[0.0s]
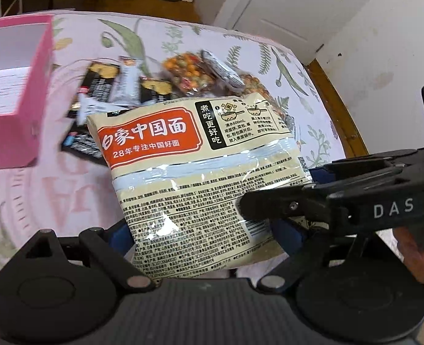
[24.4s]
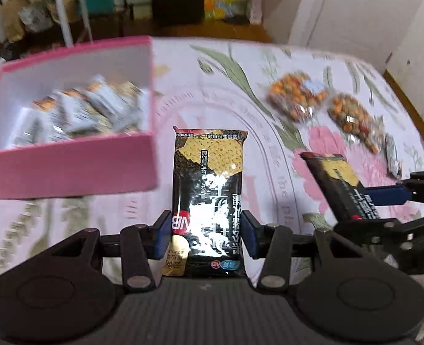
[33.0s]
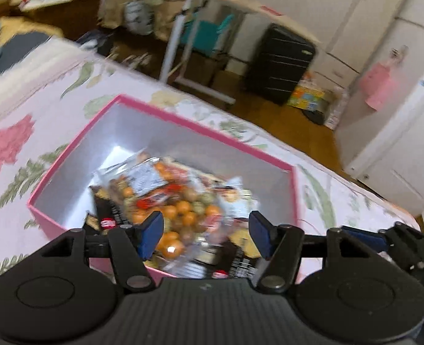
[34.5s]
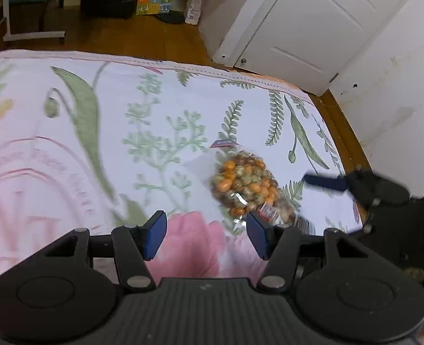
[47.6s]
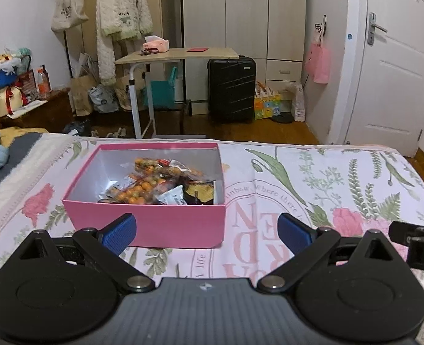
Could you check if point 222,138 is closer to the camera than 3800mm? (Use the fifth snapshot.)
Yes.
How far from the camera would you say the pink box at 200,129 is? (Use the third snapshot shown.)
312mm.
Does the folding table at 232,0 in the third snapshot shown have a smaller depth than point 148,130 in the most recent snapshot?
Yes.
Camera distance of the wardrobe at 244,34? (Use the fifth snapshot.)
1574mm.
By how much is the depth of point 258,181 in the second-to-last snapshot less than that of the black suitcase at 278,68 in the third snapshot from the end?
1037mm.
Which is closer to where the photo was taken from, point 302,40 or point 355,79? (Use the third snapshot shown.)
Point 302,40.
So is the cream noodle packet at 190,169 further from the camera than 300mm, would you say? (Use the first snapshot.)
No.
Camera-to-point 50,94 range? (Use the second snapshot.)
323mm.
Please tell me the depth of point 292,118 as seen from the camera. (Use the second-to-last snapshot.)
474mm.
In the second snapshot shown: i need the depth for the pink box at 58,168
209mm.
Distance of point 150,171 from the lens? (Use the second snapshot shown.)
250mm.
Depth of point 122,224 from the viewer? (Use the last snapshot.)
117mm.
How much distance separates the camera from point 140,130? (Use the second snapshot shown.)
312mm.
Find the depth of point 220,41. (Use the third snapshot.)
1372mm.
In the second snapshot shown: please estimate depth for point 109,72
324mm.
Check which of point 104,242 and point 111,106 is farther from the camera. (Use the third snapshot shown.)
Point 111,106.
